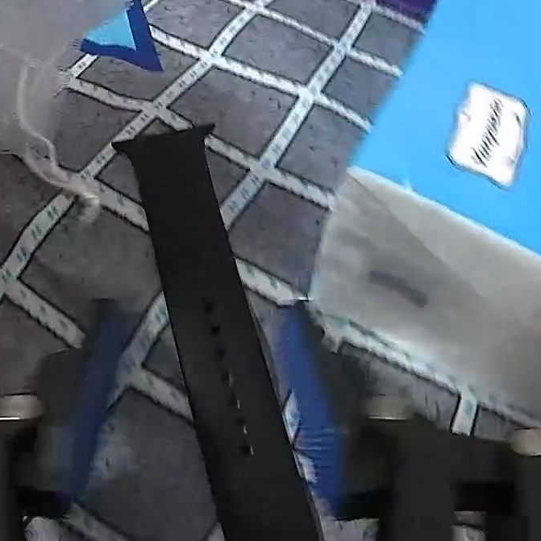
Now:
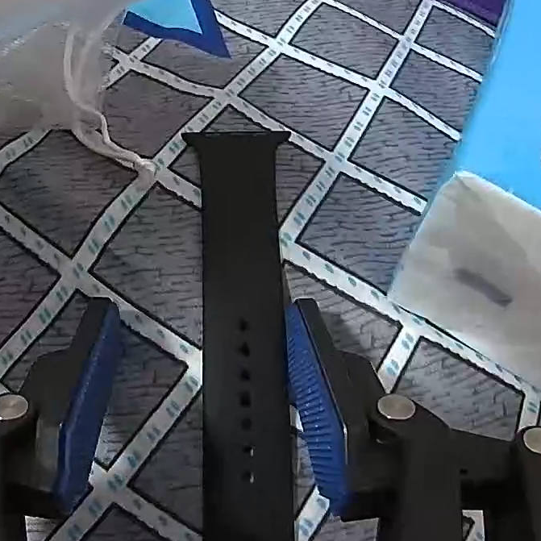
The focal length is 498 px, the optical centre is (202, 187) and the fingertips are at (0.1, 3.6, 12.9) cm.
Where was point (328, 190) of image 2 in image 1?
[252, 197]
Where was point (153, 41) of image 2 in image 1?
[89, 58]
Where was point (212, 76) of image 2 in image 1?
[143, 89]
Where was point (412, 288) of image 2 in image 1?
[328, 290]
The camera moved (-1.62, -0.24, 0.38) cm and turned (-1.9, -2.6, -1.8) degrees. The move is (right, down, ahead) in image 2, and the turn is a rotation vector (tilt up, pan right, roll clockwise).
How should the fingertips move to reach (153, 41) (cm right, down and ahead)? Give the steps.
In image 1: (89, 58)
Lens distortion: too large to triangulate
Estimated depth ≈ 18.9 cm
Right of the camera ≈ -1.9 cm
Down from the camera ≈ -5.7 cm
From the fingertips = (right, down, depth) − fingertips = (-1.9, -5.7, 18.9) − (0.1, 3.6, 12.9) = (-2.0, -9.3, 6.0) cm
Would the fingertips close on that exact spot? no
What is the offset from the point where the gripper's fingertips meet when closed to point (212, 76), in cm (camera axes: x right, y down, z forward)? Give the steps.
In image 1: (143, 89)
Lens distortion: small
With the camera's turn undone = (143, 89) rotated by (1.9, 2.6, 1.8) degrees = (169, 71)
Disparity in x = 169 − 212 = -43 px
Pixels from centre = 169 − 202 = -33 px
Depth = (focal length × move right − pixels from centre × move ahead) ÷ disparity = (498 × (-1.62) − (-33) × 0.38) ÷ (-43) = (-806.76 − (-12.54)) ÷ (-43) = -794.22 ÷ (-43) = 18.5 cm
Right of the camera = (x − centre x) × depth ÷ focal length = (212 − 202) × 18.5 ÷ 498 = 0.4 cm
Down from the camera = (y − centre y) × depth ÷ focal length = (76 − 187) × 18.5 ÷ 498 = -4.1 cm
From the fingertips = (right, down, depth) − fingertips = (0.4, -4.1, 18.5) − (0.1, 3.6, 12.9) = (0.3, -7.7, 5.6) cm
Would the fingertips close on that exact spot? no
